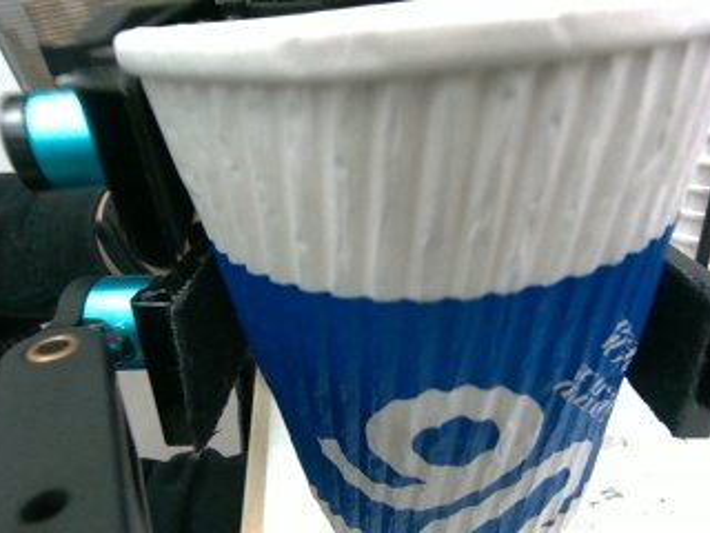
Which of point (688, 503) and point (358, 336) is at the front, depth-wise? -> Point (358, 336)
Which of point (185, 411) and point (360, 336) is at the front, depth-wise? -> Point (360, 336)
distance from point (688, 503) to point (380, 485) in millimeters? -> Approx. 200 millimeters
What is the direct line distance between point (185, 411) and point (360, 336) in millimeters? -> Approx. 38 millimeters
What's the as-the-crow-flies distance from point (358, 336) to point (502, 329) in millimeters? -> Approx. 18 millimeters
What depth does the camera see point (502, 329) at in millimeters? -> Approx. 59 millimeters
